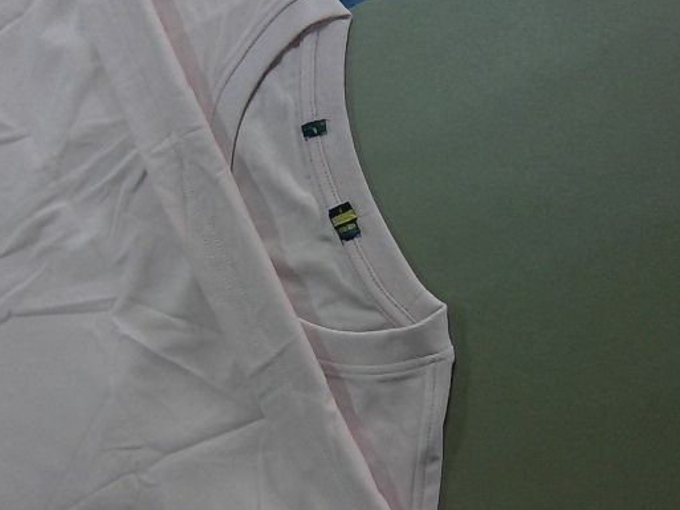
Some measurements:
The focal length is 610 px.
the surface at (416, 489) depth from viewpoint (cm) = 28.2
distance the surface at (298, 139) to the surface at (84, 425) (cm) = 19.5
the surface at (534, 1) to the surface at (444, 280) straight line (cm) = 13.6
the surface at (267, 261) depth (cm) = 30.9
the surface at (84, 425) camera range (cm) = 33.4
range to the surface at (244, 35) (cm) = 32.5
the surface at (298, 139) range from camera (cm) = 31.5
